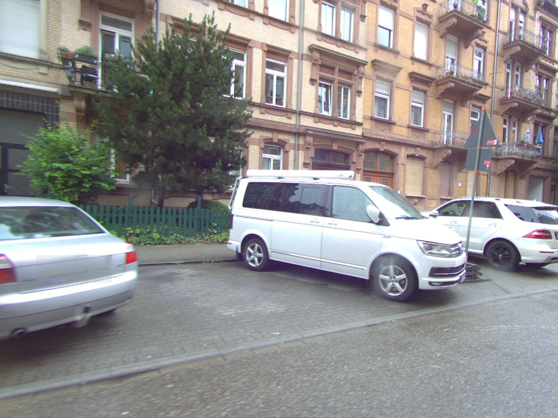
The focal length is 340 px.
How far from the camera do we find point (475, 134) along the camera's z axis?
6933 millimetres

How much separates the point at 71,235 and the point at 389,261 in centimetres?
439

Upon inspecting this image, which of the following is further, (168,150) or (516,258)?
(168,150)

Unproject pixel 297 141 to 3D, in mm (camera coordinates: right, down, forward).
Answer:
(862, -2972, 15665)

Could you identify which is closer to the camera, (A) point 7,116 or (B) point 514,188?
(A) point 7,116

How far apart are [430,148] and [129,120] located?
55.0 ft

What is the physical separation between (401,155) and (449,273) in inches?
576

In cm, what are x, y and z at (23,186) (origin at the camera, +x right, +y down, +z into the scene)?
(-812, -68, 1135)

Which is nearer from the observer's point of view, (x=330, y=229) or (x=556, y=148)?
(x=330, y=229)

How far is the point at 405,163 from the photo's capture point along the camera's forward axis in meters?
19.3

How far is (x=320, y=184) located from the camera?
253 inches

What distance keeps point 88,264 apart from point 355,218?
4048mm

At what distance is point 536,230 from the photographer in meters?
7.76

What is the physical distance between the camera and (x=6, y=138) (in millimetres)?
11105

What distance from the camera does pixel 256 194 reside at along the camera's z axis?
24.3ft

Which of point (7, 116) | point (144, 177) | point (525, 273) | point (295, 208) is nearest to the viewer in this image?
point (295, 208)

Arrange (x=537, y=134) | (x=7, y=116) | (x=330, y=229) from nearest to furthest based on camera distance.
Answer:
(x=330, y=229)
(x=7, y=116)
(x=537, y=134)

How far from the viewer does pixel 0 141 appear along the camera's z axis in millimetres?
10965

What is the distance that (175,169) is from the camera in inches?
395

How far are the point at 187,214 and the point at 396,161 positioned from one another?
12865 millimetres

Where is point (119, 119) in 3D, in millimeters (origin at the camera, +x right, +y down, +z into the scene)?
(-4341, -2338, 9578)

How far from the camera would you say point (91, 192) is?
9.77 m

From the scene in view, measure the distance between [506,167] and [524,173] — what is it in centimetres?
260
